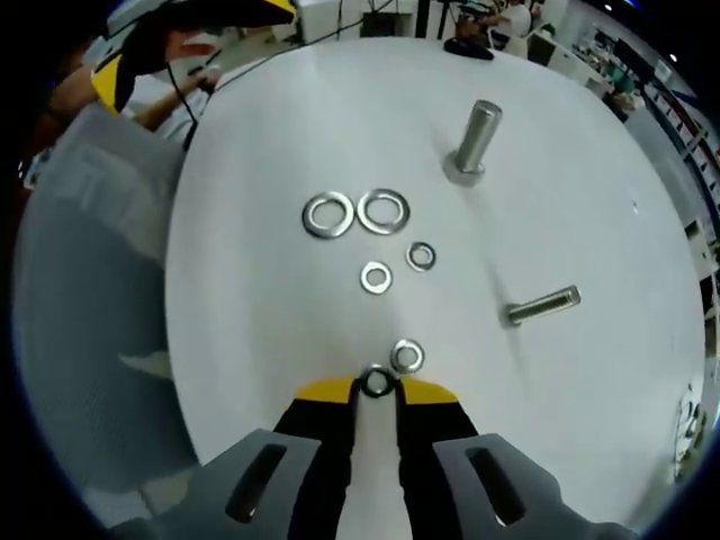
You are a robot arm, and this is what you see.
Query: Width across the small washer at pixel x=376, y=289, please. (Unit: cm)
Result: 1.8 centimeters
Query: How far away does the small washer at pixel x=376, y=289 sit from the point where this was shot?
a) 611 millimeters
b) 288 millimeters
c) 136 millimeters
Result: c
